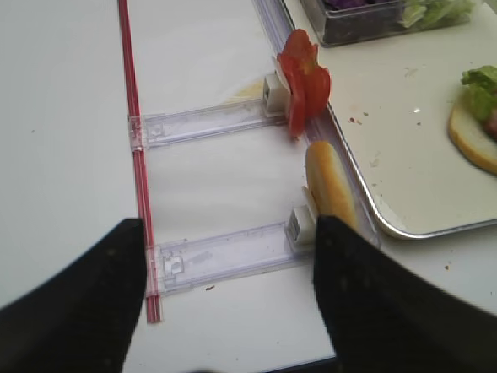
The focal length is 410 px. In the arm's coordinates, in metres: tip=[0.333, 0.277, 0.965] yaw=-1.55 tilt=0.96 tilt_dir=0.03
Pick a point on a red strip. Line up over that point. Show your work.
Red strip: at (139, 164)
Spot straight below the gripper: (231, 353)
Gap right in the image ≈ -0.083 m
Gap up in the image ≈ 0.161 m
Image right, in the arm's axes = (cos(yaw), sin(yaw)) = (cos(-1.55), sin(-1.55)) = (0.021, -1.000)
Image up, in the arm's axes = (-sin(yaw), cos(yaw)) = (1.000, 0.021)
Move = gap right × image right + gap up × image up = -0.083 × (0.021, -1.000) + 0.161 × (1.000, 0.021) = (0.159, 0.086) m
Target = tip + move = (0.333, 0.277) + (0.159, 0.086) = (0.492, 0.363) m
Length of the move = √(0.159² + 0.086²) = 0.181 m
Already lined up (within 0.02 m)? 0.181 ≥ 0.02, so no
